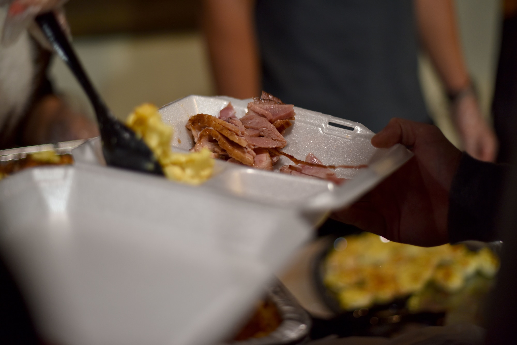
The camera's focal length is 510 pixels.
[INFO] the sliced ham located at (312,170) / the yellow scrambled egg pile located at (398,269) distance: 35.0 centimetres
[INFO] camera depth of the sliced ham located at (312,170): 49.8 centimetres
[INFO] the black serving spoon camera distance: 44.3 centimetres
